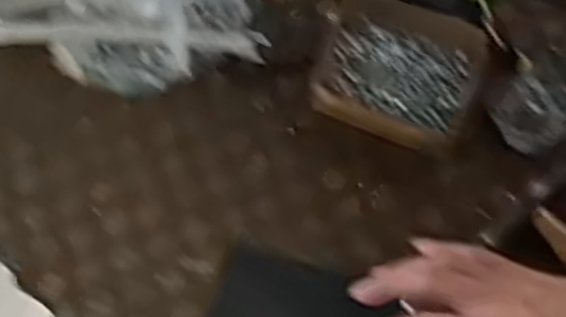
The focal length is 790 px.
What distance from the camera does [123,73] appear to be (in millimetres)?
738

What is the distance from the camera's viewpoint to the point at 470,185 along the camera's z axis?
2.289 ft

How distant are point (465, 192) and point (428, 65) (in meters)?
0.127

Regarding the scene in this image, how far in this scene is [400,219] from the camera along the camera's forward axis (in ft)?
2.255

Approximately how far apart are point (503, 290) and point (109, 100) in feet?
1.354

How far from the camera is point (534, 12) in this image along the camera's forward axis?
76.1cm

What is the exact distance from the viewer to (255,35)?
0.751 meters

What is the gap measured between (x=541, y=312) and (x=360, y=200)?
0.242m

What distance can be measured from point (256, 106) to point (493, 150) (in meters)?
0.220

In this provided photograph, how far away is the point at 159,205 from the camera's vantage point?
70.2cm

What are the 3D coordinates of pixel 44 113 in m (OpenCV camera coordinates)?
(-0.226, -0.043, 0.742)

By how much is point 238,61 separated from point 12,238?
260 mm

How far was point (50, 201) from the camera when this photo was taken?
0.709 meters

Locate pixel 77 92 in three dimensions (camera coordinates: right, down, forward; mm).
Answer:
(-196, -63, 745)

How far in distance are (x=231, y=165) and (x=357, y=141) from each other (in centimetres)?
11.8

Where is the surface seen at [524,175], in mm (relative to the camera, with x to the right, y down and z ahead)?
(212, 15, 694)

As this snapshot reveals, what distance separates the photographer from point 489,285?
50.8 cm

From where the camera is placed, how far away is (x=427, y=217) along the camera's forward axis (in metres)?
0.687

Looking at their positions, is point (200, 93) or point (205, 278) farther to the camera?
point (200, 93)
